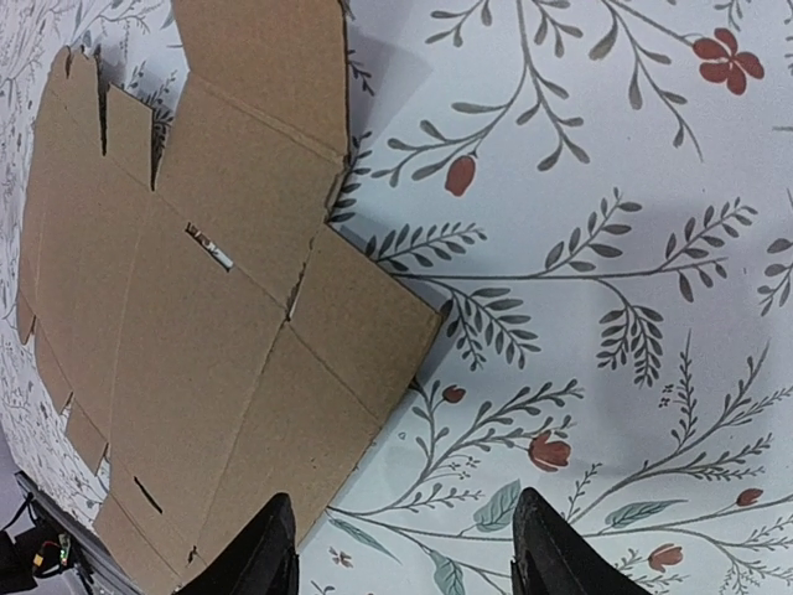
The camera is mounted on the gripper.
Q: how far forward along the tool axis is the cardboard at (229, 350) relative to the finger tips
A: Around 2.7in forward.
Q: Based on this wrist cam shot, is the cardboard at (229, 350) left of where the TCP is now?
A: Yes
